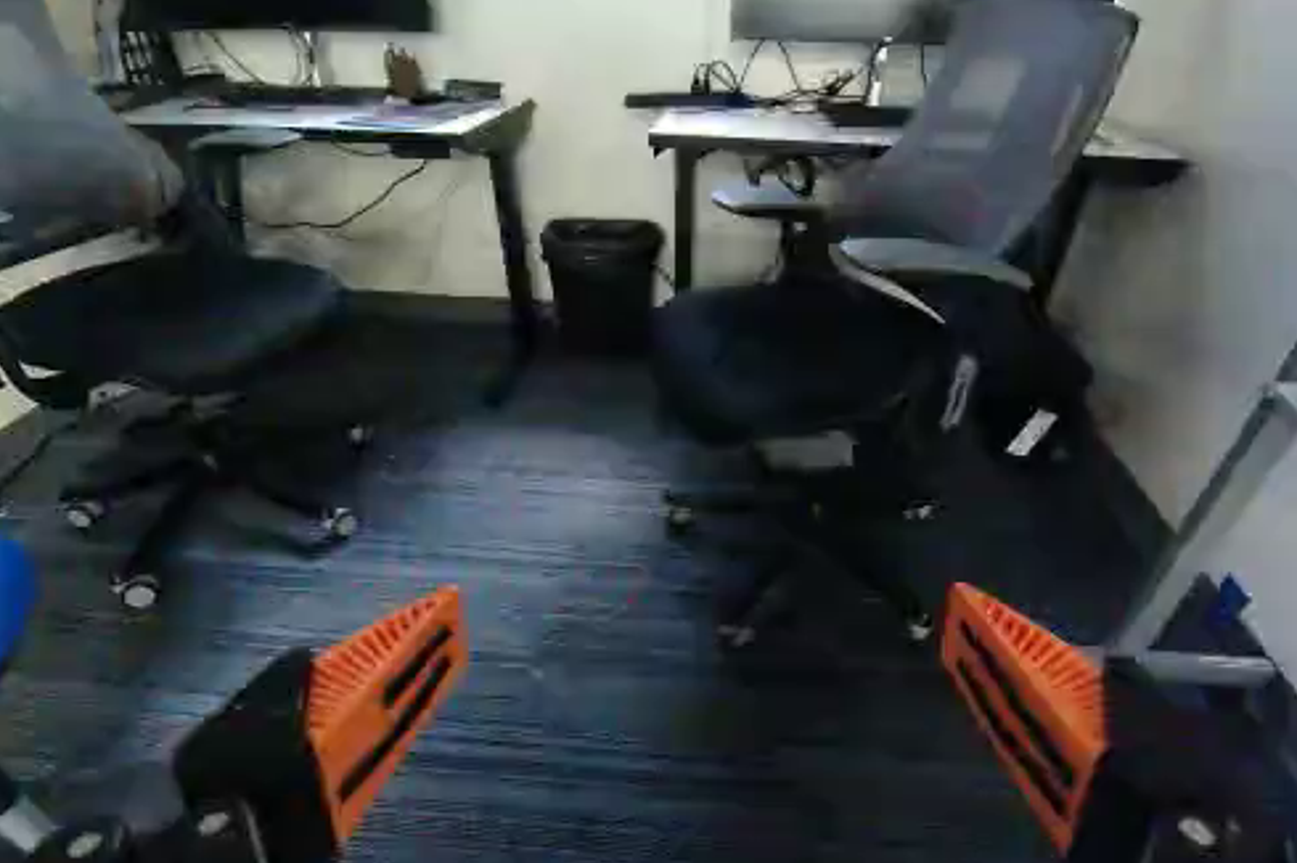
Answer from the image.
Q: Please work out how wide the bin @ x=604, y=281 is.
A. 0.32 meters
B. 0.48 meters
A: A.
